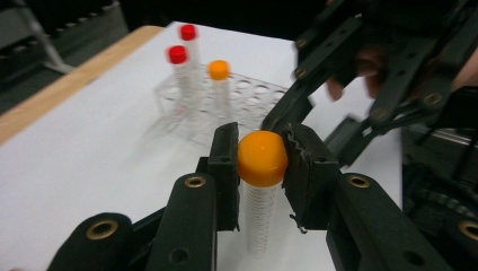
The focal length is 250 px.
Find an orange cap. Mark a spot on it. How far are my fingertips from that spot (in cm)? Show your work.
Where the fingertips would meet: pixel (259, 152), depth ≈ 11.4 cm
Orange cap: pixel (260, 153), depth ≈ 8.4 cm
Ahead = object depth - fingertip depth = 8.4 - 11.4 = -3.0 cm
Right of the fingertips ≈ -0.2 cm
Down from the fingertips ≈ -0.2 cm
Distance = √(ahead² + right² + down²) = √((-3.0)² + (-0.2)² + (-0.2)²) = 3.0 cm
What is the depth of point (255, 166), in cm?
8.2
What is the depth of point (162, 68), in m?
0.458
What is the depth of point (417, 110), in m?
0.117
